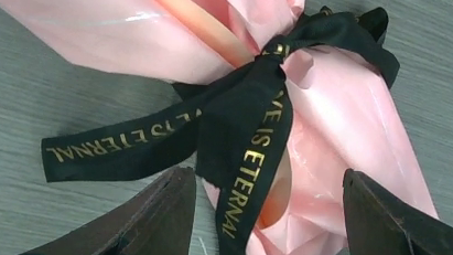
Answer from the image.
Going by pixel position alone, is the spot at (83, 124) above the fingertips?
Yes.
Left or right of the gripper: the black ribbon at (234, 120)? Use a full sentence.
To grasp the black ribbon at (234, 120), the jaws have to slide left.
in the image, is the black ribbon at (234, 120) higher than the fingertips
Yes.
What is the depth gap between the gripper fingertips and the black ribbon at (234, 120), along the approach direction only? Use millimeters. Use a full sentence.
The fingertips would come level with the black ribbon at (234, 120) after a forward move of 47 mm.
